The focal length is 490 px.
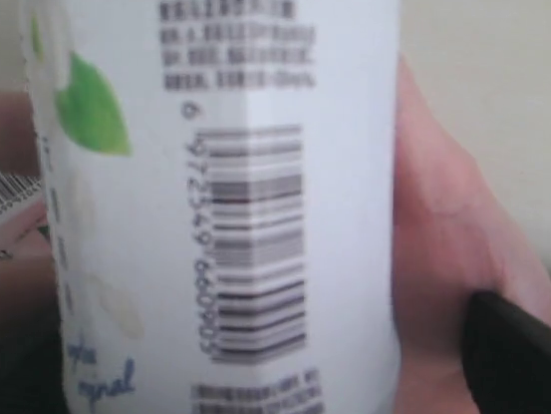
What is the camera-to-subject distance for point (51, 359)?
0.308ft

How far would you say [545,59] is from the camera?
208mm

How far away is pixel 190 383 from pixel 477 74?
18.9cm

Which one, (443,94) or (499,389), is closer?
(499,389)

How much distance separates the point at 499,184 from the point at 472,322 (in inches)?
4.56

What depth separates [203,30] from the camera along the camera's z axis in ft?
0.19

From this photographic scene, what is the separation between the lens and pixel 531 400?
0.304 feet

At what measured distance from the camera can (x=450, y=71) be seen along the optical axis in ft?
0.69

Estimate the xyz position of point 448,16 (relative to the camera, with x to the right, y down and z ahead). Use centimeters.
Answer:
(7.4, -8.1, 20.7)

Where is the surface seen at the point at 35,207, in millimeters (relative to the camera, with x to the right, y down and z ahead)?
(-73, 0, 153)

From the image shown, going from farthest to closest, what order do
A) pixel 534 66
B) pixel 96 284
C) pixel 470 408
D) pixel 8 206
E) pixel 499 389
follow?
pixel 534 66 > pixel 8 206 > pixel 470 408 > pixel 499 389 > pixel 96 284

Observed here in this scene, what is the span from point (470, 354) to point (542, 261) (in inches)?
4.66

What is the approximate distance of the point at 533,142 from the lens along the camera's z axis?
0.21 metres

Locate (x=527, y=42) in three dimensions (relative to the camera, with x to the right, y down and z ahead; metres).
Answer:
(0.108, -0.070, 0.208)

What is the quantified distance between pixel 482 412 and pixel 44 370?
0.09 metres

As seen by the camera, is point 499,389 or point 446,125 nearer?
point 499,389

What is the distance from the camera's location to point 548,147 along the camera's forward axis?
0.21 m

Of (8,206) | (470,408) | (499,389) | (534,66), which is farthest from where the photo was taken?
(534,66)

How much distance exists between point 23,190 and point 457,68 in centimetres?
17.4

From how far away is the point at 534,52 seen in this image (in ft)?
0.68

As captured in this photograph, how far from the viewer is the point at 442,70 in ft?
0.69

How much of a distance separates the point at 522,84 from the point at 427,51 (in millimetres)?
43

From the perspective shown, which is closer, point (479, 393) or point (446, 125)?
point (479, 393)
